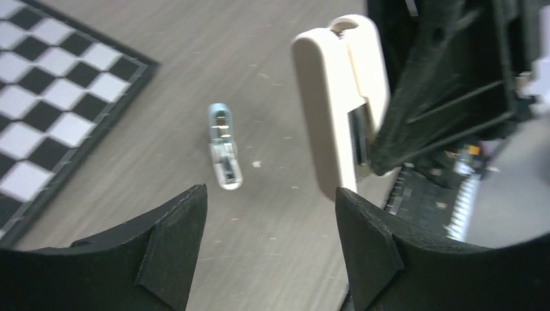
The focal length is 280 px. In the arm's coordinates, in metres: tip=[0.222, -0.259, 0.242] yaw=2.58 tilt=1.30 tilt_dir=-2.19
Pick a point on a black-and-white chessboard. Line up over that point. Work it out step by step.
Black-and-white chessboard: pixel (73, 76)
Going straight down, the gripper lands at: (232, 243)
Offset right in the image ≈ -0.218 m
Offset up in the image ≈ 0.195 m
Image right, in the arm's axes = (cos(yaw), sin(yaw)) = (cos(2.58), sin(2.58)) = (-0.846, 0.533)
Image up, in the arm's axes = (-sin(yaw), cos(yaw)) = (-0.533, -0.846)
Move = offset right · image right + offset up · image up = -0.218 · (-0.846, 0.533) + 0.195 · (-0.533, -0.846) = (0.080, -0.281) m
New position = tip + move = (0.222, -0.259) + (0.080, -0.281) = (0.302, -0.540) m
Length of the move = √(0.080² + (-0.281)²) = 0.292 m
Lined up before the move (within 0.02 m)? 0.292 ≥ 0.02, so no
